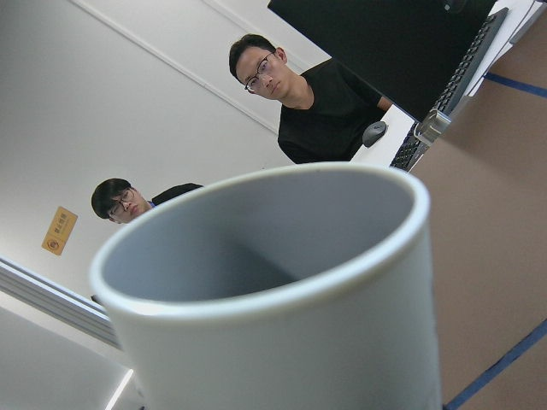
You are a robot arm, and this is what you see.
[INFO] range point 265,90 to point 216,21 (m): 1.174
[INFO] closer: point 216,21 or point 164,382: point 164,382
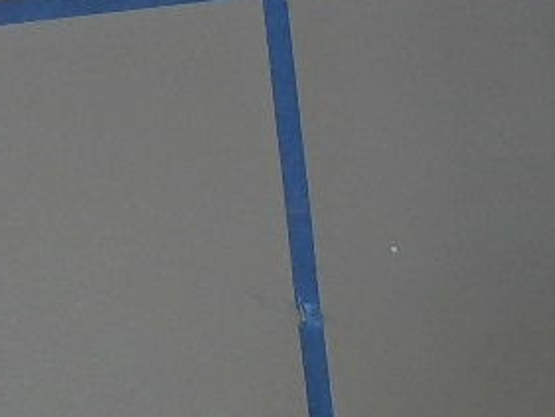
[INFO] range point 123,157 to point 10,400 (m): 0.109
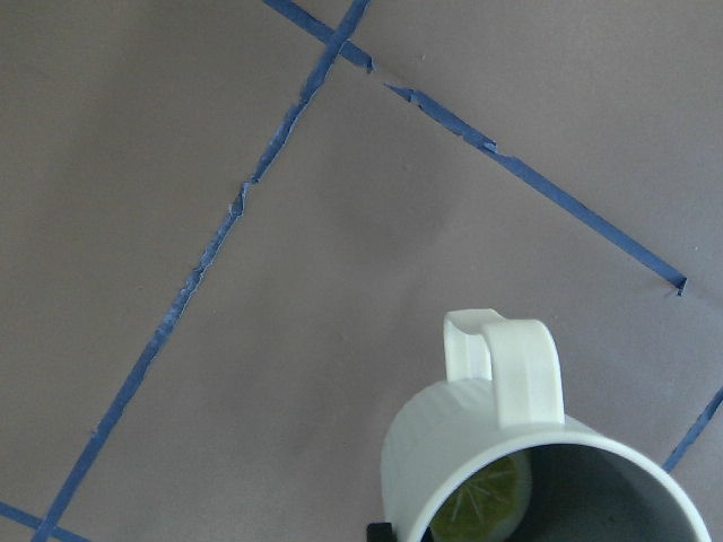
[INFO] range point 368,265 to point 576,164 (m): 0.160
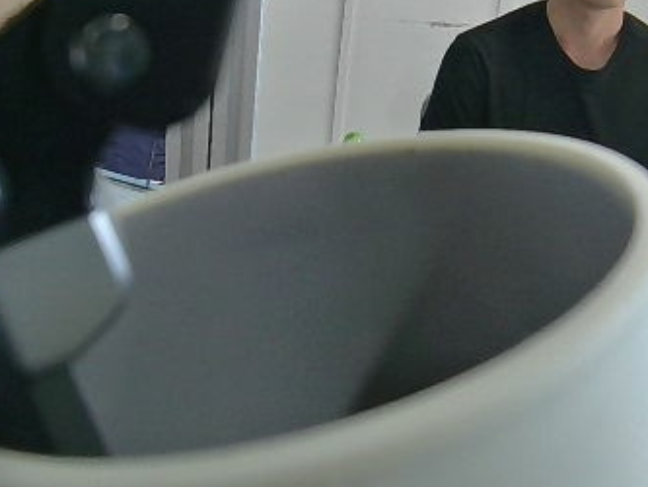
[INFO] range point 322,269 to point 619,277 (m): 0.059
